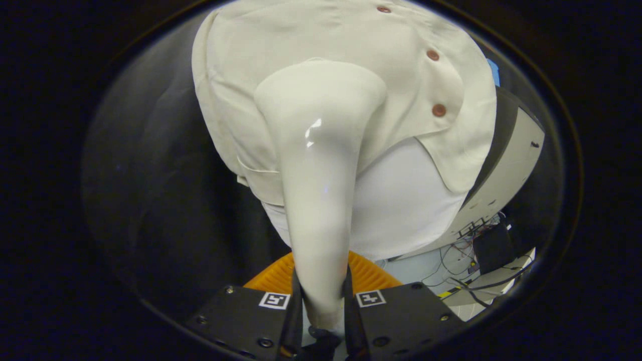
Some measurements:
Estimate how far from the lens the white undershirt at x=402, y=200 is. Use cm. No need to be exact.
Its depth is about 22 cm.
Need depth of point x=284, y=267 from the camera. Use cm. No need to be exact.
Approximately 11 cm.
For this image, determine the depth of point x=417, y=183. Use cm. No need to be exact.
It's about 20 cm away.
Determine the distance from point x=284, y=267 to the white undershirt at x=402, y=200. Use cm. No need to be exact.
The distance is about 19 cm.
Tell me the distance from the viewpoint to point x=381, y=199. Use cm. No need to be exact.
Depth: 22 cm.
